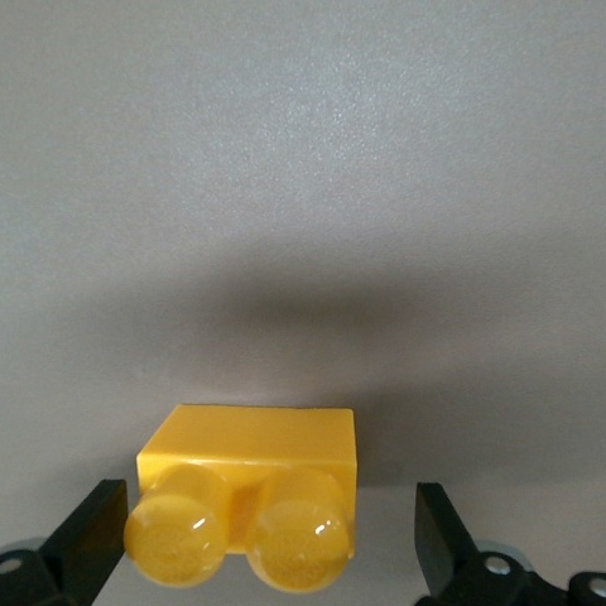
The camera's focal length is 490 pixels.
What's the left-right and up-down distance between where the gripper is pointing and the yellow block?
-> 0.003 m left, 0.018 m up.
